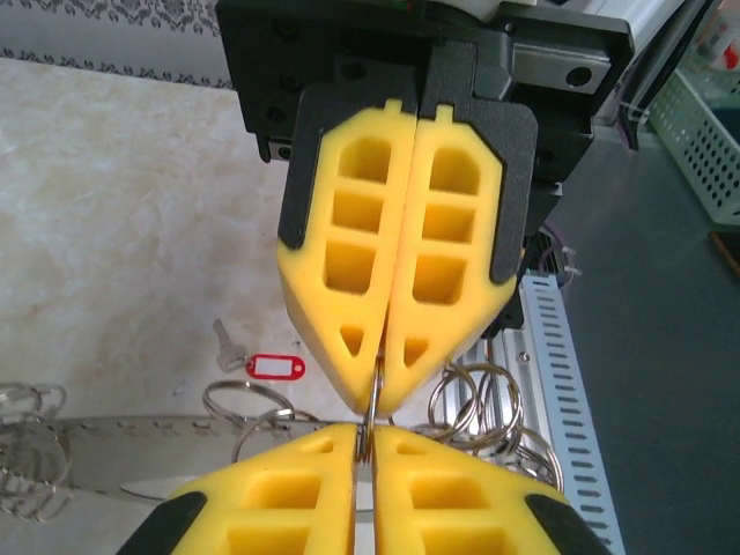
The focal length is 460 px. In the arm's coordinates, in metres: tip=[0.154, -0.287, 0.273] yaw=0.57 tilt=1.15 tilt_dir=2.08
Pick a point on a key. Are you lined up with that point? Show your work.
Key: pixel (226, 343)
Where the gripper would land if lowered vertically: below the image
Gap right in the image ≈ -0.091 m
Gap up in the image ≈ 0.176 m
Image right, in the arm's axes = (cos(yaw), sin(yaw)) = (cos(0.57), sin(0.57)) = (0.842, 0.540)
Image up, in the arm's axes = (-sin(yaw), cos(yaw)) = (-0.540, 0.842)
Move = gap right × image right + gap up × image up = -0.091 × (0.842, 0.540) + 0.176 × (-0.540, 0.842) = (-0.172, 0.099) m
Target = tip + move = (0.154, -0.287) + (-0.172, 0.099) = (-0.018, -0.188) m
Length of the move = √((-0.172)² + 0.099²) = 0.198 m
Lined up (within 0.02 m)? 0.198 ≥ 0.02, so no
